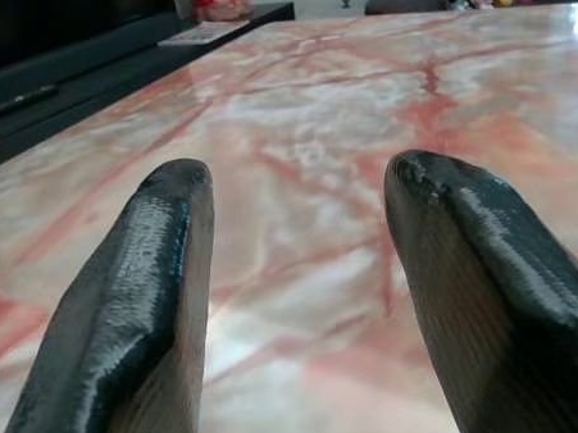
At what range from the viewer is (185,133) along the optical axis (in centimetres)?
48.8

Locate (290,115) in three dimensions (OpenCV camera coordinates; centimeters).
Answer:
(0.0, -9.3, 48.6)

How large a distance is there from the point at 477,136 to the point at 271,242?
0.623 ft

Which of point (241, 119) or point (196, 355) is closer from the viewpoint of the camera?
point (196, 355)

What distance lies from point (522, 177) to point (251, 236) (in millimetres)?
174

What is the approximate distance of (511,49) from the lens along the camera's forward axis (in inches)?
22.48

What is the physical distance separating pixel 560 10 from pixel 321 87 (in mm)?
363

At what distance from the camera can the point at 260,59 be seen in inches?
26.98

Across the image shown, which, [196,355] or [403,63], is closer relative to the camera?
[196,355]

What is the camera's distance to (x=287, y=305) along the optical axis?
0.855 feet

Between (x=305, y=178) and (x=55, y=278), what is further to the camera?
(x=305, y=178)

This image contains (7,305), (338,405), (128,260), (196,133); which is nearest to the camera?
(128,260)

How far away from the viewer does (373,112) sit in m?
0.466

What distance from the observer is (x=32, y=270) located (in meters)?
0.318

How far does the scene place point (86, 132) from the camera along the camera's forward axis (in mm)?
541

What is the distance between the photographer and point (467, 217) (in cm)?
6.9

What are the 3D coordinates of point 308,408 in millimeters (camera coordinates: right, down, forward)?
(7, 76, 207)

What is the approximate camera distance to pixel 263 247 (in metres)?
0.306

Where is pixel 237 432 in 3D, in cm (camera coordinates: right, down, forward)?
(-2.0, 8.4, 20.0)

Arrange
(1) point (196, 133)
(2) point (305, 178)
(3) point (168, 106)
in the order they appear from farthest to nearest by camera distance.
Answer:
1. (3) point (168, 106)
2. (1) point (196, 133)
3. (2) point (305, 178)

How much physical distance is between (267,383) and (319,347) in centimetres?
2.9

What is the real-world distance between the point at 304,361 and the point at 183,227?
0.570 feet
